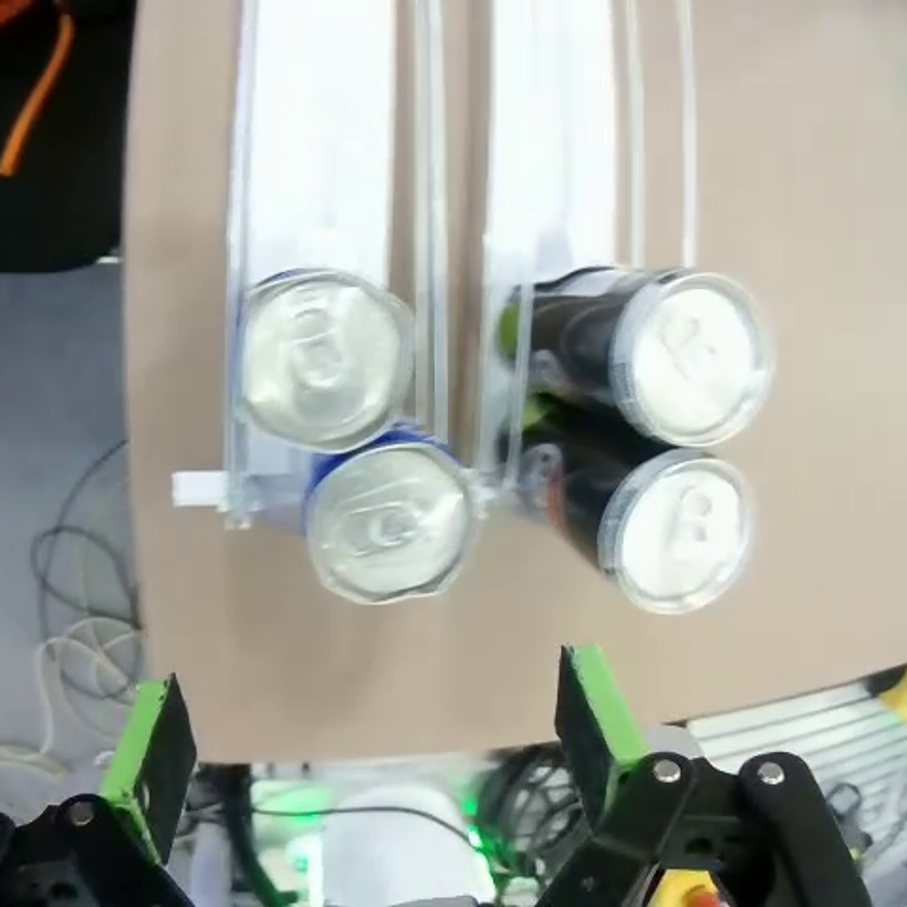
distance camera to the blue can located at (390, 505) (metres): 0.198
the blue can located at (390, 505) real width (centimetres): 5.1
